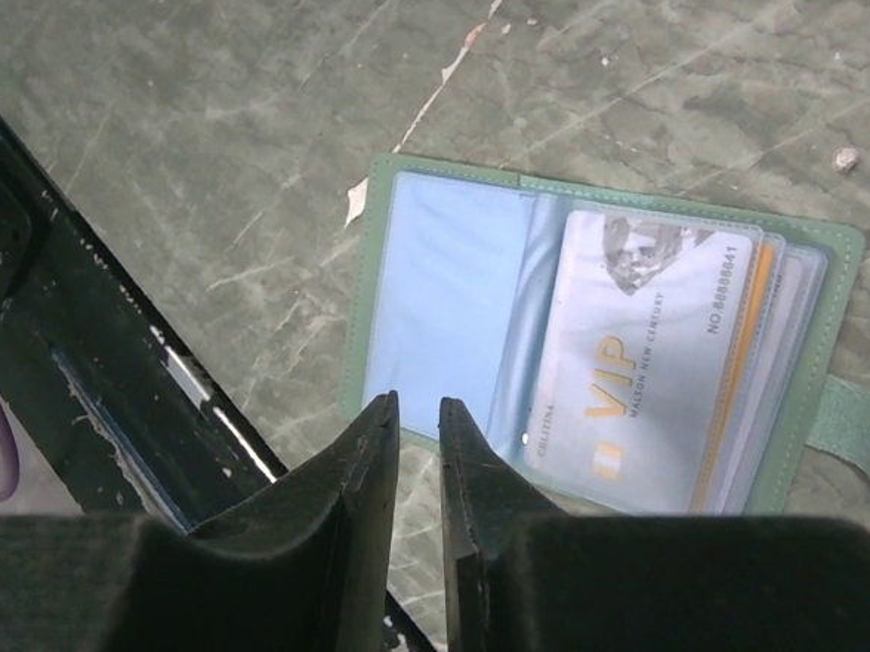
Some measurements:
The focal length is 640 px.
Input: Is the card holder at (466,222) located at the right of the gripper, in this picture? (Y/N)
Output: Y
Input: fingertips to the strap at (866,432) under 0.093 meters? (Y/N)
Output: N
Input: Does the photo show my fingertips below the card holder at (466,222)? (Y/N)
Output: Y.
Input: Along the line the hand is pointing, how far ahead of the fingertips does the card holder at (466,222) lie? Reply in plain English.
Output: Approx. 0.087 meters.
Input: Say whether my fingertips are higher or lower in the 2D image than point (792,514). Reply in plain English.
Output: In the 2D image, the fingertips appear higher than point (792,514).
